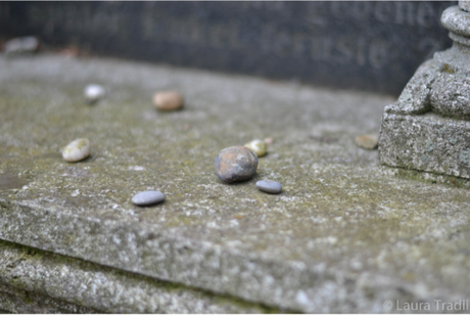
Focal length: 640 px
Ignore everything else; how wide is the dark gray pebble at pixel (x=236, y=164), in mm? Approx. 32 mm
How long do you think the tan pebble at pixel (x=168, y=100) is, in mm? Approx. 31 mm
the tan pebble at pixel (x=168, y=100) vs the dark gray pebble at pixel (x=236, y=164), which is further away The tan pebble
Roughly how far is the dark gray pebble at pixel (x=236, y=164) from the tan pebble at pixel (x=168, y=100) in the actual scene, in mm? Approx. 214 mm
